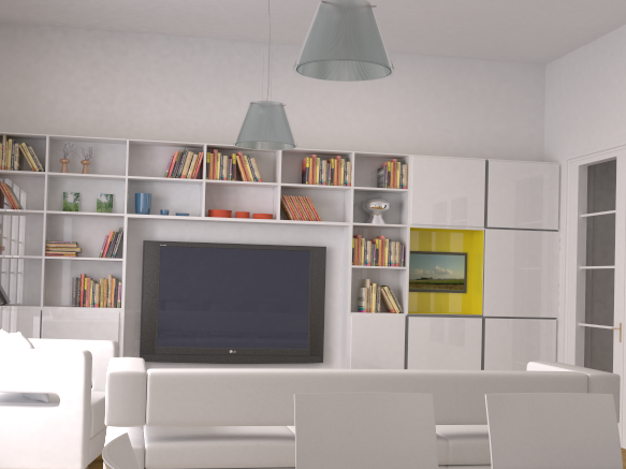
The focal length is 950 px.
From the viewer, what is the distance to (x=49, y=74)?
8.54 meters

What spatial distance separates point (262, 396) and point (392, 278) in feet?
14.8

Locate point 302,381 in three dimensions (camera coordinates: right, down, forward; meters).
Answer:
(-0.05, 0.71, 4.61)

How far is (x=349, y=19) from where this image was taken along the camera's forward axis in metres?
4.19

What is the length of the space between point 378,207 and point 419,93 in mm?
1284

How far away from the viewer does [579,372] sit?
194 inches

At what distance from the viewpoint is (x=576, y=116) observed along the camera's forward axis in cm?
875

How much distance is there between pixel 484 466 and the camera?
4.79 m

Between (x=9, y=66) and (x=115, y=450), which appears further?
(x=9, y=66)

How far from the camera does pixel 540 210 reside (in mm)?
8962

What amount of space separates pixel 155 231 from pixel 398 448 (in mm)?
5762

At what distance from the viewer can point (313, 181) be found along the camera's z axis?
8.66 meters

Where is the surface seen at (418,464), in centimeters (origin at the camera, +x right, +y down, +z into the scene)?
(35, 75, 310)

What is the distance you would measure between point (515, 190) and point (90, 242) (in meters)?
3.93

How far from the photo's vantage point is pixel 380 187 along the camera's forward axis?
347 inches

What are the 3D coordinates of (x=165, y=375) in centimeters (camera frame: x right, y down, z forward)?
(-69, 66, 449)

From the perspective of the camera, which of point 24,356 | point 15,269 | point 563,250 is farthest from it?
point 563,250

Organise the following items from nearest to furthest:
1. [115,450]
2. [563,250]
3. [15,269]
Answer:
[115,450]
[15,269]
[563,250]

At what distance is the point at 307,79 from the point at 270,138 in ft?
8.23

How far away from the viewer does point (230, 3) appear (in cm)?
768

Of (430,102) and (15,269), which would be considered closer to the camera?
(15,269)

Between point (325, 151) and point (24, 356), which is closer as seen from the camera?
point (24, 356)

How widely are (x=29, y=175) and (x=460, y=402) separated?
4.94m
